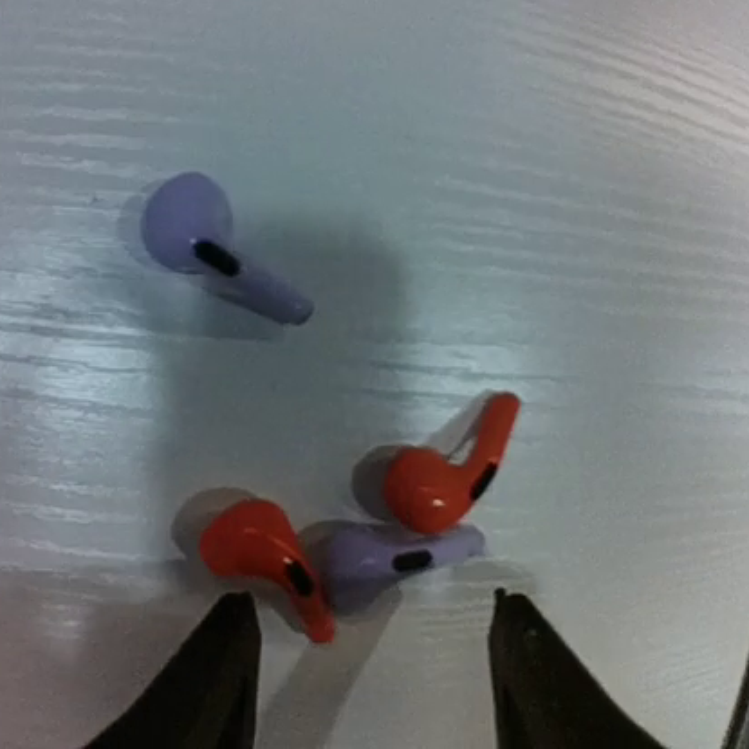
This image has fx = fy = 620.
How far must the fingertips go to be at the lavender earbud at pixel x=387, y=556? Approximately 0.5 in.
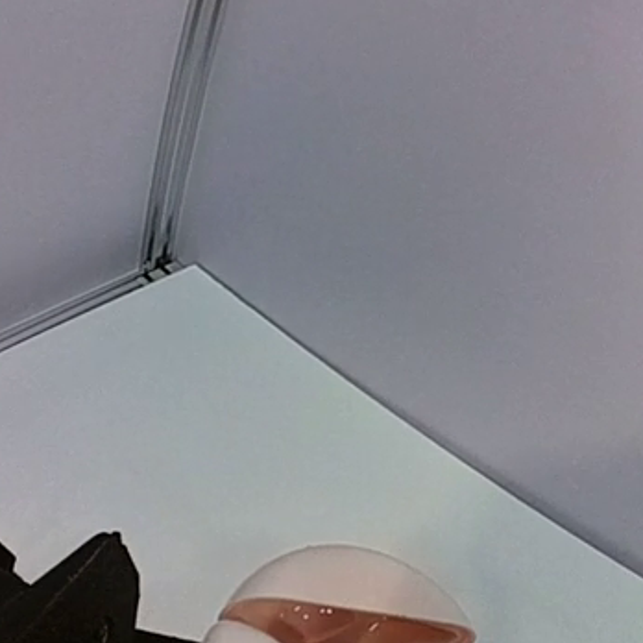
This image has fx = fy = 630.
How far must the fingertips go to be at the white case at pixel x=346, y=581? Approximately 0.3 in.
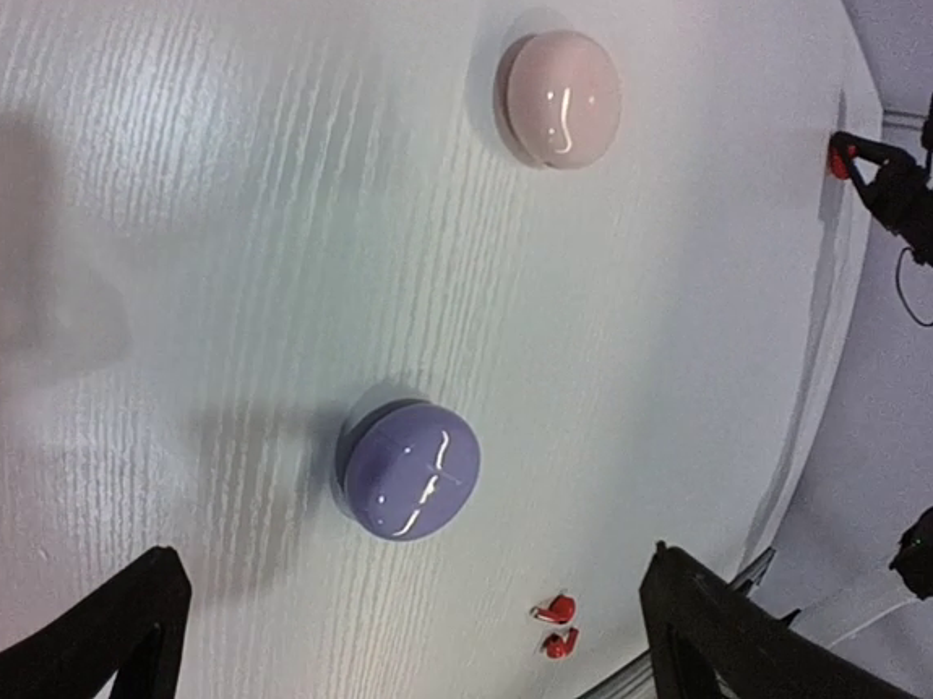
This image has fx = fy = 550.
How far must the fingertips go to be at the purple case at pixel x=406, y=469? Approximately 3.0 in.
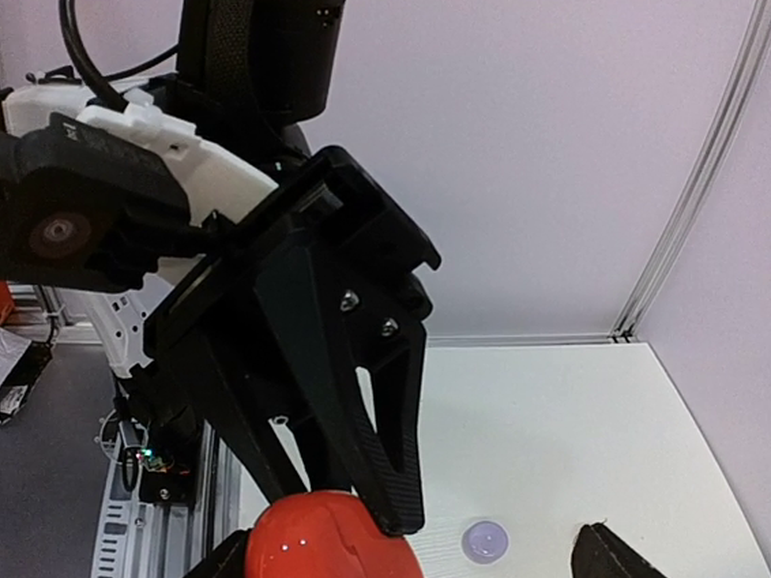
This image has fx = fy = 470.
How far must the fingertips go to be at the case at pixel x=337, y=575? Approximately 0.8 in.
